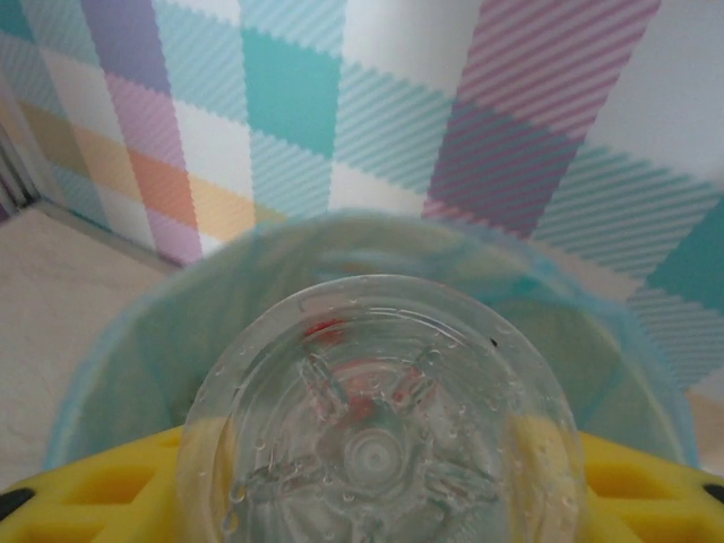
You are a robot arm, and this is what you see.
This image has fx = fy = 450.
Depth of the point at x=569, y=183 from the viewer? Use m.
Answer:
Around 0.304 meters.
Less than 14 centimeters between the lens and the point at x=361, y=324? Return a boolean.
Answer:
True
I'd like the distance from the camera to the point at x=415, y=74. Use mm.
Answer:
Around 302 millimeters.
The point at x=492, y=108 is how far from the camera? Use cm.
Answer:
Around 29.4 centimeters.
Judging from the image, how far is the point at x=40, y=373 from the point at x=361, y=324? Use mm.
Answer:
Around 545 millimeters.
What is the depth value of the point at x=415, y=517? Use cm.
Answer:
Around 7.3 centimeters.
